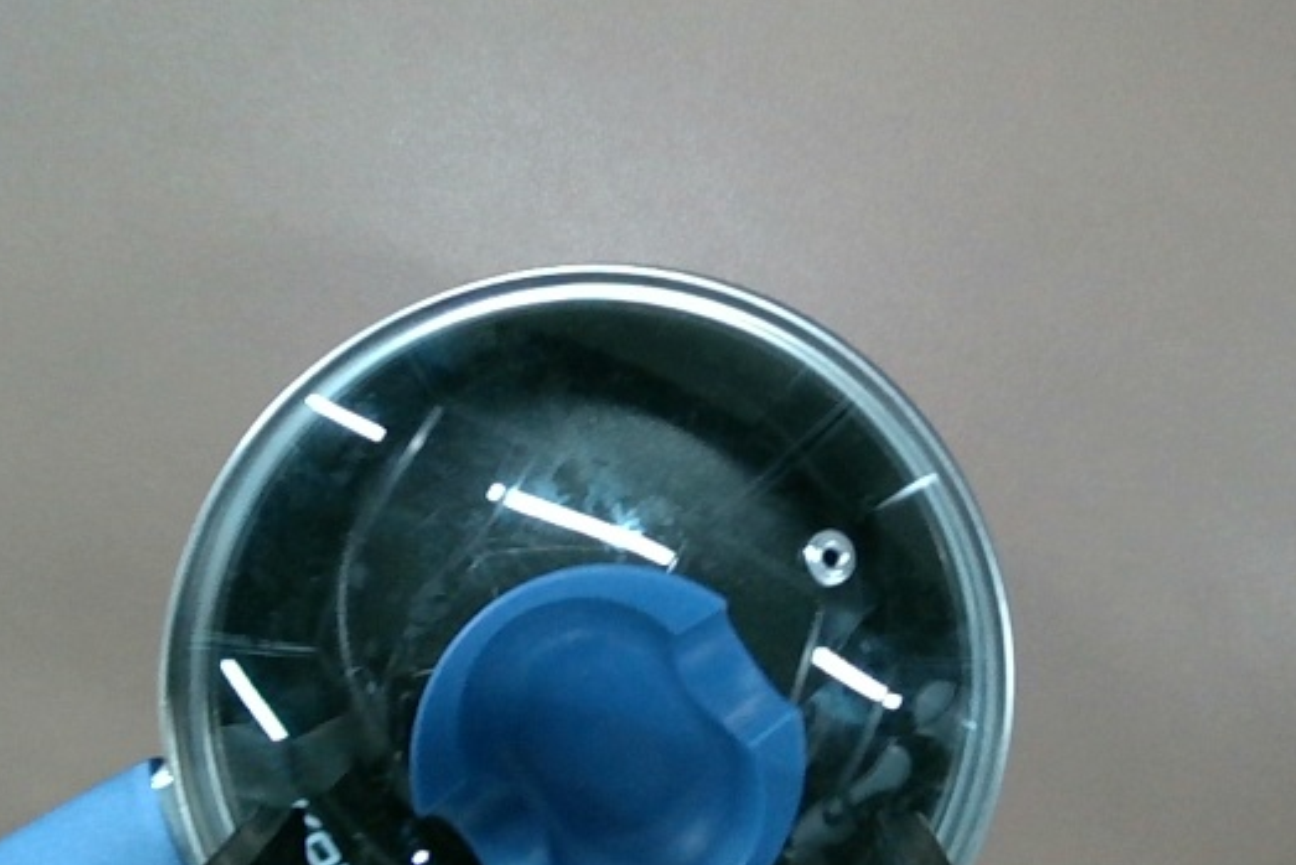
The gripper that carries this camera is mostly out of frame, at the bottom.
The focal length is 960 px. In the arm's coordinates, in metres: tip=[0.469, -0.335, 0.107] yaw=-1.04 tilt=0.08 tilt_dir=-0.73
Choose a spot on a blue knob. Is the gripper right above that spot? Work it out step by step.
Blue knob: at (610, 752)
Where the gripper would land: (594, 830)
Gap right in the picture ≈ 0.003 m
Gap up in the picture ≈ 0.017 m
Picture right, in the arm's axes = (cos(yaw), sin(yaw)) = (cos(-1.04), sin(-1.04)) = (0.506, -0.862)
Picture up, in the arm's axes = (-sin(yaw), cos(yaw)) = (0.862, 0.506)
Move = gap right · picture right + gap up · picture up = 0.003 · (0.506, -0.862) + 0.017 · (0.862, 0.506) = (0.016, 0.006) m
Target = tip + move = (0.469, -0.335) + (0.016, 0.006) = (0.485, -0.329) m
Distance to move = √(0.016² + 0.006²) = 0.017 m
Lined up (within 0.02 m)? 0.017 < 0.02, so yes
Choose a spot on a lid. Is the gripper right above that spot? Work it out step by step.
Lid: at (593, 593)
Where the gripper would land: (594, 830)
Gap right in the picture ≈ 0.000 m
Gap up in the picture ≈ 0.044 m
Picture right, in the arm's axes = (cos(yaw), sin(yaw)) = (cos(-1.04), sin(-1.04)) = (0.506, -0.862)
Picture up, in the arm's axes = (-sin(yaw), cos(yaw)) = (0.862, 0.506)
Move = gap right · picture right + gap up · picture up = 0.000 · (0.506, -0.862) + 0.044 · (0.862, 0.506) = (0.038, 0.022) m
Target = tip + move = (0.469, -0.335) + (0.038, 0.022) = (0.507, -0.313) m
Distance to move = √(0.038² + 0.022²) = 0.044 m
Lined up (within 0.02 m)? 0.044 ≥ 0.02, so no
